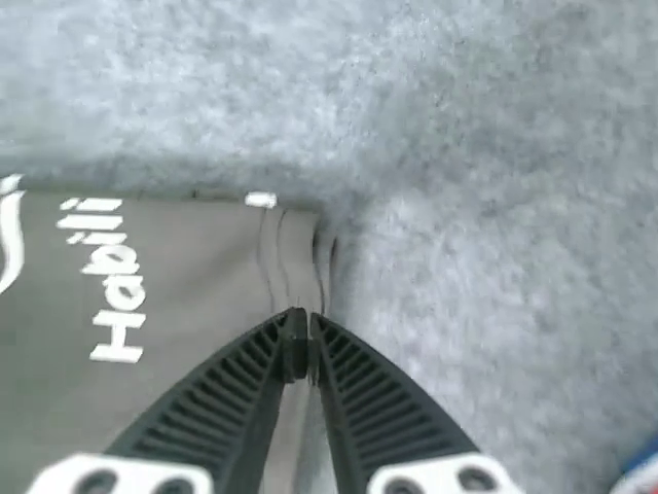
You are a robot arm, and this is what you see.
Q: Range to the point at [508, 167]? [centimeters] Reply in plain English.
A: In camera coordinates, the point at [508, 167] has a depth of 16.8 cm.
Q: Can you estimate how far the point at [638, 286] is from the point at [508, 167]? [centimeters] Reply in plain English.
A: The point at [508, 167] and the point at [638, 286] are 7.0 cm apart.
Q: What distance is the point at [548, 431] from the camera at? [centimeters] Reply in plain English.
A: The point at [548, 431] appears at a camera distance of 19.7 cm.
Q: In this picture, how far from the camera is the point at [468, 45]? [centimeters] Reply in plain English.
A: The point at [468, 45] lies at roughly 15.9 cm from the camera.
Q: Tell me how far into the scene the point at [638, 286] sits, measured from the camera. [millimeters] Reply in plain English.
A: The point at [638, 286] sits 178 mm from the camera.
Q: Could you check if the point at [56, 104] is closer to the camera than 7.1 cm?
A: no
